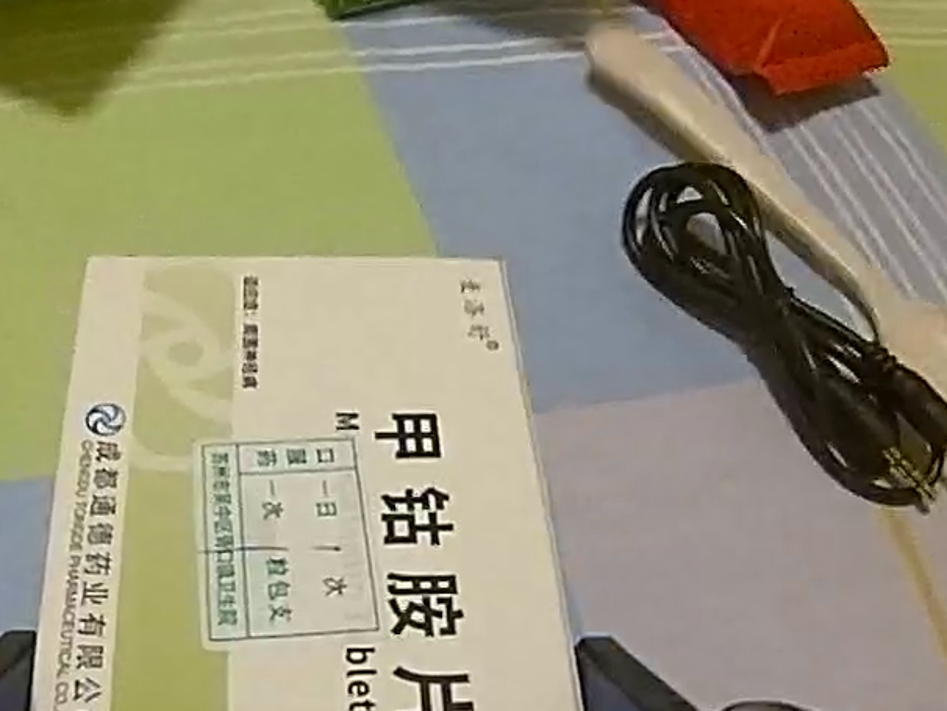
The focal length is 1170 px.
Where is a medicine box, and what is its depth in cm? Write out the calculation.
Pixel: (310, 613)
Endpoints: (39, 625), (566, 617)
Apparent span = √((566 − 39)² + (625 − 617)²) = 527 px
Physical span ≈ 6.7 cm
Distance from the camera = focal length × physical span ÷ apparent span = 1170 × 6.7 ÷ 527 = 14.9 cm
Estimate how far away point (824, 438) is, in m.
0.210
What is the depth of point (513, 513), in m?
0.154
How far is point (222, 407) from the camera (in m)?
0.163
